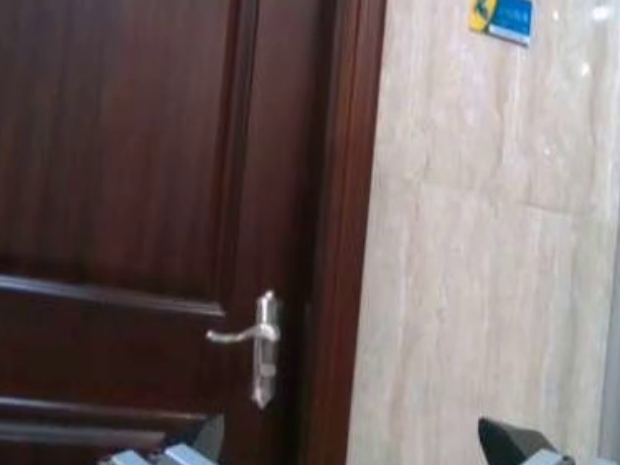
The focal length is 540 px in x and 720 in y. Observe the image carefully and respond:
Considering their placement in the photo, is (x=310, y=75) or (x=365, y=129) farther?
(x=310, y=75)

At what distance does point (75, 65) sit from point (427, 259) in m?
0.616

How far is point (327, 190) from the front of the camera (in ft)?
2.799

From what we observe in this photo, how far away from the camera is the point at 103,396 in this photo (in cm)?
86.7

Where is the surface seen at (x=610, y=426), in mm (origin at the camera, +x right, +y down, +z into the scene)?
(544, 263, 944)

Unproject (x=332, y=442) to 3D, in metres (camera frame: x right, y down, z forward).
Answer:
(0.035, 0.244, 0.826)

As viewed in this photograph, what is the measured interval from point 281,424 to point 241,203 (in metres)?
0.292

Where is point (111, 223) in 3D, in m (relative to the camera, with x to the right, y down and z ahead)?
(-0.319, -0.011, 0.876)

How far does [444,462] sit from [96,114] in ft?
2.347

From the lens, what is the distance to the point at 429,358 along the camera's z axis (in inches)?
35.09

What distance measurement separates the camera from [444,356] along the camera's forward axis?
0.898 metres

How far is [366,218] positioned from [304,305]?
15.4 cm

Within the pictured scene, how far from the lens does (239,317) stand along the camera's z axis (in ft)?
3.014

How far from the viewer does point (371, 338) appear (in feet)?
2.852

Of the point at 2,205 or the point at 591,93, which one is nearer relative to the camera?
the point at 2,205

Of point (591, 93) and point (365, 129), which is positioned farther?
point (591, 93)

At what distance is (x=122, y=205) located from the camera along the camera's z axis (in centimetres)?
88.1

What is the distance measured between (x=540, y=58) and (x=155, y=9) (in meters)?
0.668

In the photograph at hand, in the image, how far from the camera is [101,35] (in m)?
0.880

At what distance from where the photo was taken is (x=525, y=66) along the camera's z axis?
94.6cm

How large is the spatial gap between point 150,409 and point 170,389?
3.9 cm
